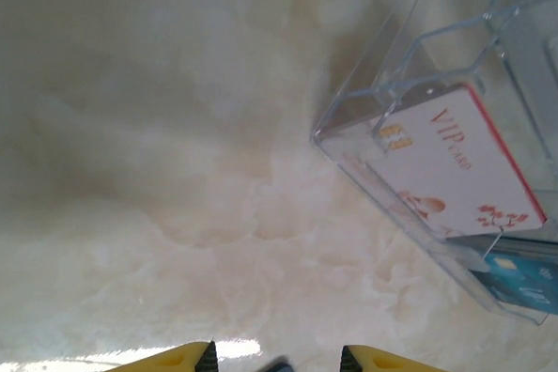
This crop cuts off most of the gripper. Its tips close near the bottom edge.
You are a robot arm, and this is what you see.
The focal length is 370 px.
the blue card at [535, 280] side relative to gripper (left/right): right
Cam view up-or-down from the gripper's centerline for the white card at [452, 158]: up
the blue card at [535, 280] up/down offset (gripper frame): down: 4 cm
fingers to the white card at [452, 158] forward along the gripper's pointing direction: 6 cm
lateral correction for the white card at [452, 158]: right
